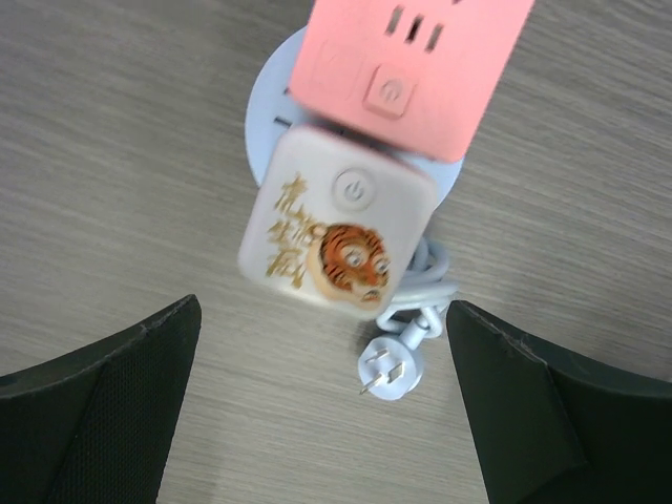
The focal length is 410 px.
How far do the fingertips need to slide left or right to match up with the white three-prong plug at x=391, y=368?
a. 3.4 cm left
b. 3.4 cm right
b
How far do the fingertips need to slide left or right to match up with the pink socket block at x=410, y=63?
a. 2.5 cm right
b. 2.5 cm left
a
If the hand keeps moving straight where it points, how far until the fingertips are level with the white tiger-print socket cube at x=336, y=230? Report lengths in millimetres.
11 mm.
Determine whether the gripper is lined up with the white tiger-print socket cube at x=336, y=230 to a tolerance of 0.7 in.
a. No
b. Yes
a
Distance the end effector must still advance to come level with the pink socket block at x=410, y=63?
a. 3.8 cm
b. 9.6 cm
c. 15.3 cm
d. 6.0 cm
a
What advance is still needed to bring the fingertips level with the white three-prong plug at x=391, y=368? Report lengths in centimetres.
1.8 cm.
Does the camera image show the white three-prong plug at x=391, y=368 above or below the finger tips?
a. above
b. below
b
